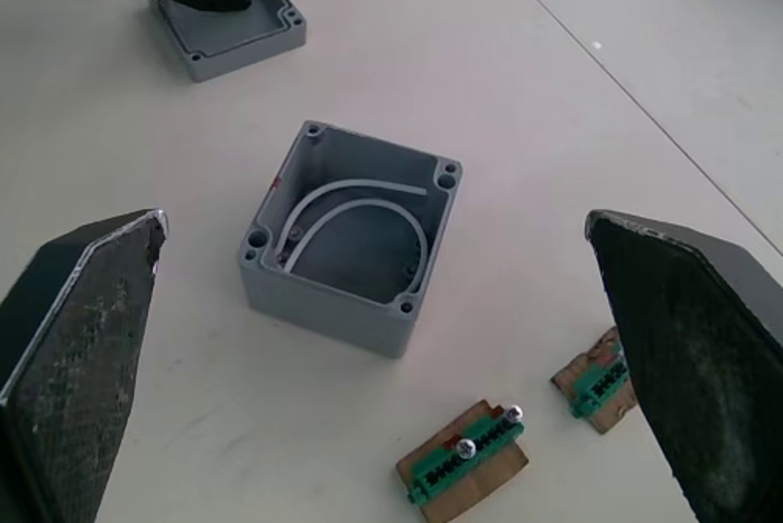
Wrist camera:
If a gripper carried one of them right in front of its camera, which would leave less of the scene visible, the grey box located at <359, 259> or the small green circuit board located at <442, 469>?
the grey box

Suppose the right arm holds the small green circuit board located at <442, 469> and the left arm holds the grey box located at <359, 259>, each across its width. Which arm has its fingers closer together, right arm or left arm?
right arm

